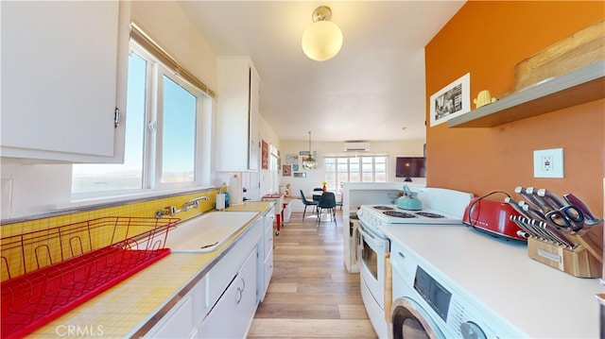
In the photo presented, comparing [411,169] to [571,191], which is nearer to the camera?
[571,191]

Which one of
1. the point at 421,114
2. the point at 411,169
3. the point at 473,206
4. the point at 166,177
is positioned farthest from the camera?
the point at 411,169

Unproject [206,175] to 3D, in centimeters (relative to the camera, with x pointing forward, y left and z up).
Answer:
(202, 97, -6)

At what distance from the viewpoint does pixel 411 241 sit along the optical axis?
960mm

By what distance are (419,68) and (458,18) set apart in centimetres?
88

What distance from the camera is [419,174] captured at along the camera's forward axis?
6.60m

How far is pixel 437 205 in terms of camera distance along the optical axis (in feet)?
5.34

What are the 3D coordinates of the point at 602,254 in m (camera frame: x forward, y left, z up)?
(0.61, -0.91, -0.26)

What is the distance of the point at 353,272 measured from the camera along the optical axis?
242 centimetres

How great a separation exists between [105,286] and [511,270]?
4.25 ft

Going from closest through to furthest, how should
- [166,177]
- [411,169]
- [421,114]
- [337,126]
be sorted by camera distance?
[166,177] < [421,114] < [337,126] < [411,169]

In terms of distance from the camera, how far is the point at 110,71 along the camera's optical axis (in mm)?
703

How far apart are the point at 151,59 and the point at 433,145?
2.31 m

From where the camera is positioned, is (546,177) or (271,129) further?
(271,129)

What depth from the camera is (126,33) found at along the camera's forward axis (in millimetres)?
778

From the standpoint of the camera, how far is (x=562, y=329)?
419 millimetres

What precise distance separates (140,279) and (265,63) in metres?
2.22

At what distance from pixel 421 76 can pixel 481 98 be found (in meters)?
1.71

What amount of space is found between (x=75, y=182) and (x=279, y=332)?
1.59m

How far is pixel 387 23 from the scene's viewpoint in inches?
62.6

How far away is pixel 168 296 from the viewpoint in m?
0.58

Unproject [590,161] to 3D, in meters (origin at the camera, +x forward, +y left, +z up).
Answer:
(0.77, -1.11, 0.03)

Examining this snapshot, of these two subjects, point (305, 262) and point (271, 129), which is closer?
point (305, 262)
